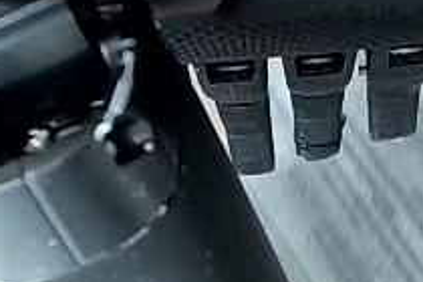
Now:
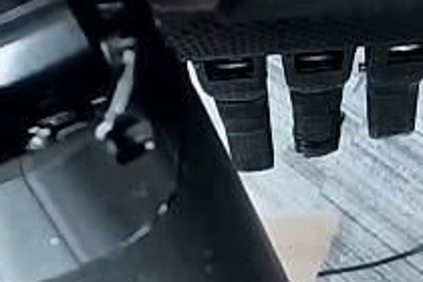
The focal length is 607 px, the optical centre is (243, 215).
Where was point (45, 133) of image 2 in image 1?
on the gripper
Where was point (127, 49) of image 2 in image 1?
on the gripper
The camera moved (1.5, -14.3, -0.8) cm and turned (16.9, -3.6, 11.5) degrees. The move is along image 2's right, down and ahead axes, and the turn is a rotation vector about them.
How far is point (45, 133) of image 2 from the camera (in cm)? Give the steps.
In image 1: it moves with the camera, so can't triangulate
Estimated depth ≈ 5.6 cm
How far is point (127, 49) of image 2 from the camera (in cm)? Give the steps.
In image 1: it moves with the camera, so can't triangulate
Estimated depth ≈ 5.6 cm
